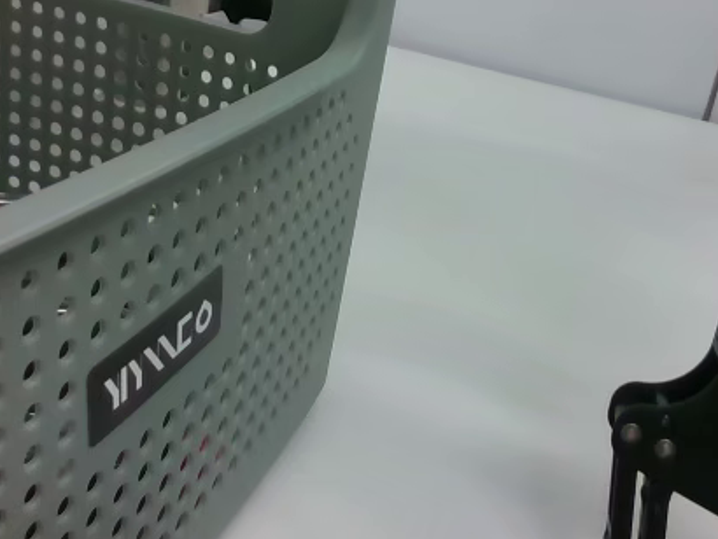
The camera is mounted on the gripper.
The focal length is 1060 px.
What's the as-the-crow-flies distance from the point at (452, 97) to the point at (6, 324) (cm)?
63.9 cm
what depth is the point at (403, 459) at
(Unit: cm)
Looks like 39.6 cm.
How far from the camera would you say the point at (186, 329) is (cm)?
Around 26.3 cm.
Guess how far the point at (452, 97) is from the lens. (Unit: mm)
Approximately 805 mm.
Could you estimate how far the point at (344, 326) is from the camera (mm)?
It's 478 mm away.
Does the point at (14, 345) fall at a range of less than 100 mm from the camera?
no
